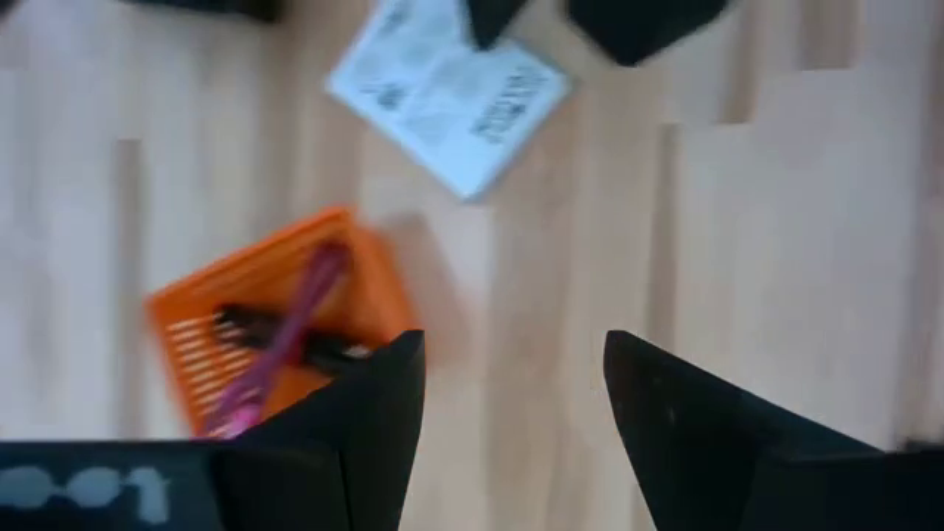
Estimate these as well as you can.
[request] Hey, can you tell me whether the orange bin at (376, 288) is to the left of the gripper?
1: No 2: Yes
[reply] 2
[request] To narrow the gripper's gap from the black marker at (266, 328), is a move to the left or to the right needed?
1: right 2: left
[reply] 2
